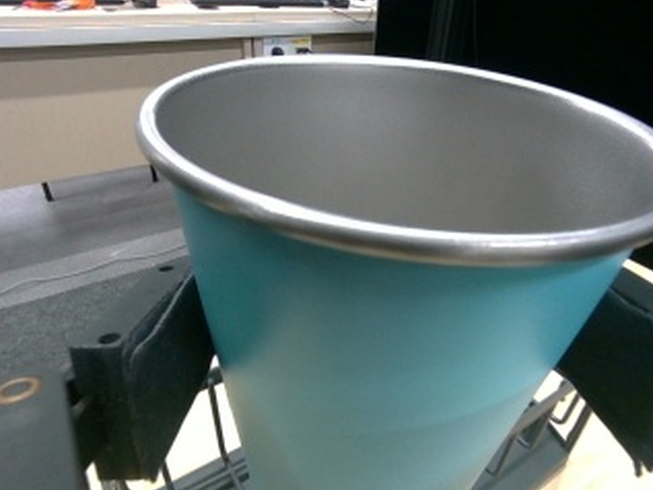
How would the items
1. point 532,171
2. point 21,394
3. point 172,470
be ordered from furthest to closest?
point 172,470 → point 532,171 → point 21,394

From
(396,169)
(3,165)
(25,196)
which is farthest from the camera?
(25,196)

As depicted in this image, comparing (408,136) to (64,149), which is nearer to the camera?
(408,136)

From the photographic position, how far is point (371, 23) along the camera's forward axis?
1481 millimetres

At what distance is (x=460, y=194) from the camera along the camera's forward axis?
0.109 meters

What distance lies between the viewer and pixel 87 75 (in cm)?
121.2

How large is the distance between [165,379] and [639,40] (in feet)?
3.395

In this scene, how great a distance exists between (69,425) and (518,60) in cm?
121.1

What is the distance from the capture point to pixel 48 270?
4.836ft

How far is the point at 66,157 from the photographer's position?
1305mm

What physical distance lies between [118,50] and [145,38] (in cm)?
7.8

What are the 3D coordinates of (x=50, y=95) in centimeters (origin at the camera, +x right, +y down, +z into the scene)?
(-72.3, -39.2, 119.8)

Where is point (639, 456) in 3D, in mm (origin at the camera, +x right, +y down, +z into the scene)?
(51, 35, 71)

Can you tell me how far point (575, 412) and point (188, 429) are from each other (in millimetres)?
263

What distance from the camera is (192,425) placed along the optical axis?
29.2 cm

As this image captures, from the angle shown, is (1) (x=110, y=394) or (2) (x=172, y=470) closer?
(1) (x=110, y=394)

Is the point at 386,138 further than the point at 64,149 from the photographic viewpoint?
No

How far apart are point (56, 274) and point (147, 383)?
162.3 cm

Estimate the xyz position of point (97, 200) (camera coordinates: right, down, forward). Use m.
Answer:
(-0.941, -0.183, 1.881)

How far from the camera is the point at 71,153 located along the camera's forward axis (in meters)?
1.303

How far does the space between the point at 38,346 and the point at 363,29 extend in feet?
4.417

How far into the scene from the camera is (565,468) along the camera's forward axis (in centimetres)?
27.0

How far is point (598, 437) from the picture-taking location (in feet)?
0.942
